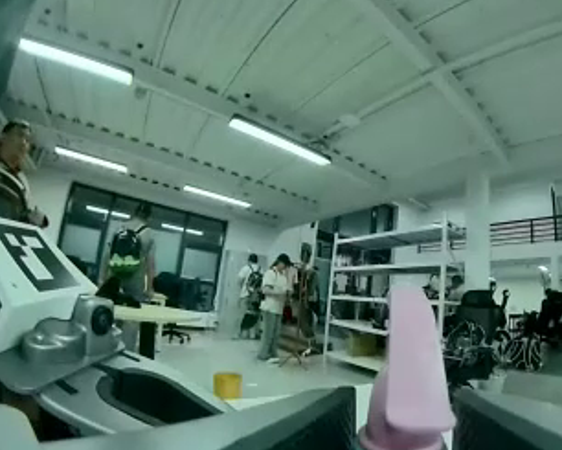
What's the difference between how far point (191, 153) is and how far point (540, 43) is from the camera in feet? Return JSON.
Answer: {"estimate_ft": 10.8}
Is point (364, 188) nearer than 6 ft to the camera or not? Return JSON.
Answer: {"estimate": false}
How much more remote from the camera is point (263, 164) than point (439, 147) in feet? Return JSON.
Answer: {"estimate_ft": 5.0}
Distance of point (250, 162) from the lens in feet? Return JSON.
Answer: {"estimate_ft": 14.9}
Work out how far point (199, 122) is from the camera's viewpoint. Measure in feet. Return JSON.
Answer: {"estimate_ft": 12.1}
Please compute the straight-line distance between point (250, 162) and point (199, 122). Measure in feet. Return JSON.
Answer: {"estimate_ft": 3.5}
